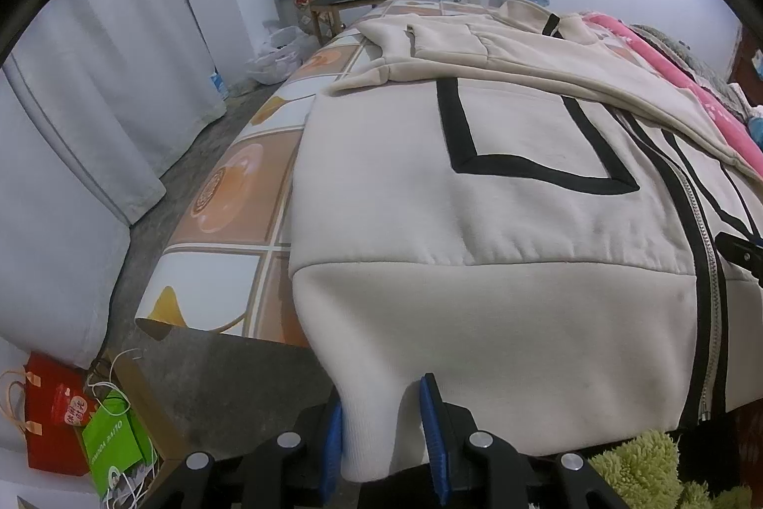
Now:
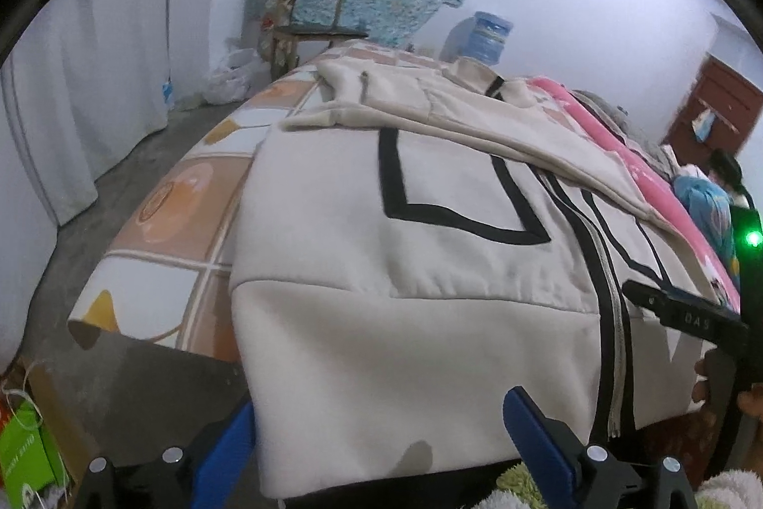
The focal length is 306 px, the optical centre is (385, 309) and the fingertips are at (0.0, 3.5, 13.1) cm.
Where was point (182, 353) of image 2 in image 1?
[252, 339]
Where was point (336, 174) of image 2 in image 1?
[395, 131]
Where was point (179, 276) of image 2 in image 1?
[241, 262]
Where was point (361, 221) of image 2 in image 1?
[427, 181]
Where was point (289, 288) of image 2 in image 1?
[353, 264]
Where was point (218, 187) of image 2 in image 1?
[270, 166]
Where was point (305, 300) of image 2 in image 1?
[372, 277]
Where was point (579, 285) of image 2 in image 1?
[672, 241]
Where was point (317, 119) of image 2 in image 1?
[366, 79]
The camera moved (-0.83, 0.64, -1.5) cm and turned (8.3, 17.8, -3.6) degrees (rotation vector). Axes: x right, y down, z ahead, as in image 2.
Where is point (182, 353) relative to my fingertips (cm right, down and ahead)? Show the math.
Same point in image 1: (252, 339)
Lens distortion: too large to triangulate
Depth by eye: about 11.9 cm
Right of the camera: about -9.5 cm
Down from the camera: about 2.1 cm
Offset = (right, down, depth) - fingertips = (-9.5, 2.1, 11.9) - (0.0, 3.5, 13.1) = (-9.5, -1.4, -1.2) cm
If I closed now, would that point be between the fingertips? no
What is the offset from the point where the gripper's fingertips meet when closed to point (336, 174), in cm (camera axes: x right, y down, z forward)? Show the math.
Same point in image 1: (395, 131)
Lens distortion: too large to triangulate
Depth by eye: about 18.1 cm
Right of the camera: about -3.1 cm
Down from the camera: about -8.7 cm
Offset = (right, down, depth) - fingertips = (-3.1, -8.7, 18.1) - (0.0, 3.5, 13.1) = (-3.1, -12.2, 5.0) cm
If I closed now, would that point be between the fingertips? no
